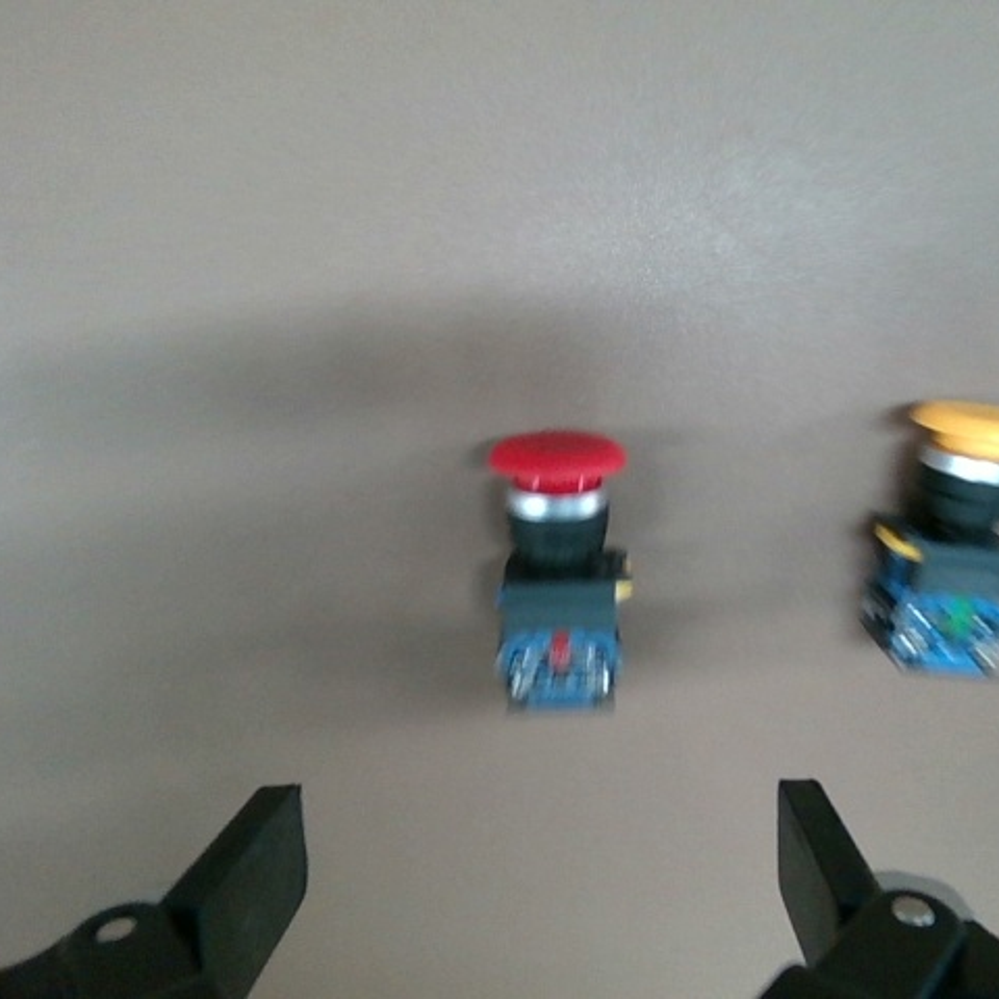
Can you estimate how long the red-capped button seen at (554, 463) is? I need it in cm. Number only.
3.7

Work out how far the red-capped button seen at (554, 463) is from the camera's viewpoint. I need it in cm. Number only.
22.0

